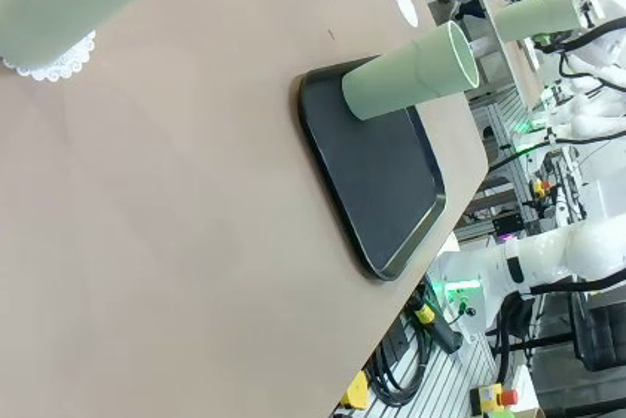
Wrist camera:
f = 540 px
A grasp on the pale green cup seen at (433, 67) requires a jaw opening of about 7 centimeters.
